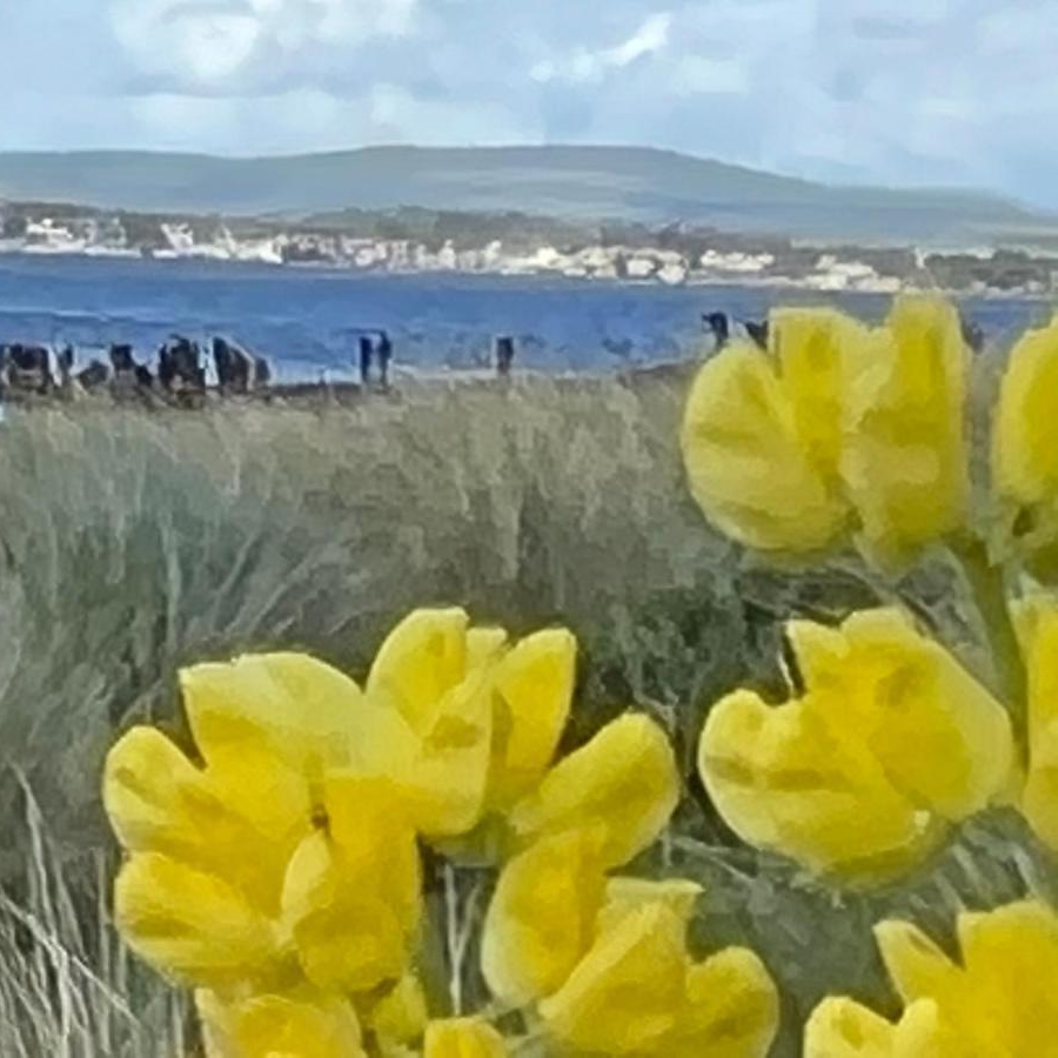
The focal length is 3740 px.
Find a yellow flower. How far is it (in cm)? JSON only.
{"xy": [263, 835], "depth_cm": 66.2}
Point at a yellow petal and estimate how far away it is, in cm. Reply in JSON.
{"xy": [909, 429], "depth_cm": 65.9}
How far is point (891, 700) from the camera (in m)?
0.648
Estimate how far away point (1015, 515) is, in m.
0.661
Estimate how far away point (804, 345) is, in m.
0.677
